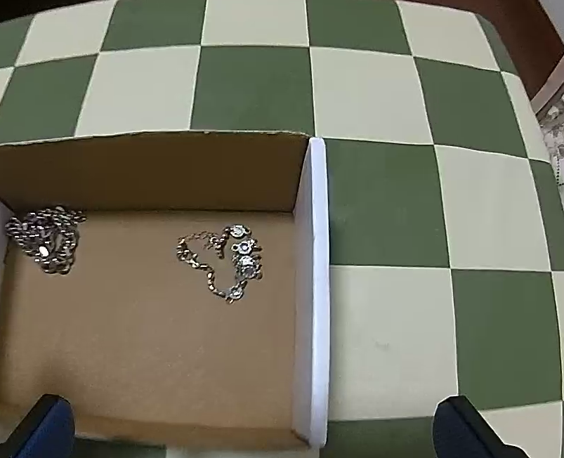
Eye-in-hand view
Tell me how far into the scene the surface at <292, 311> sits, measured from the camera. [centimetres] Digits only.
20.6
Compared with the surface at <266, 126>, is the surface at <386, 370> closer to the camera? (yes/no)
yes
Could you estimate how far the surface at <198, 108> is from the camera? [centimetres] Digits only.
25.1
